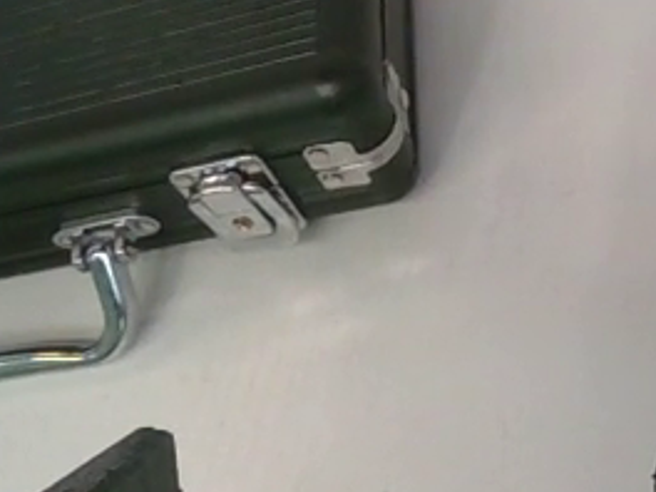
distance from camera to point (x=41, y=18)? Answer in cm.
Approximately 33.5 centimetres.

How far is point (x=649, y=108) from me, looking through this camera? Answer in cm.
Approximately 31.2 centimetres.

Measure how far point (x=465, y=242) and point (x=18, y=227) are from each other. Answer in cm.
Approximately 13.6 centimetres.

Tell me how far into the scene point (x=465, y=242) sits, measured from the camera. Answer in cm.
Approximately 31.4 centimetres.

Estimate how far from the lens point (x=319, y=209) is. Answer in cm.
Approximately 32.8 centimetres.

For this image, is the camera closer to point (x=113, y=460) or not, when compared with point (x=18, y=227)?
Yes.

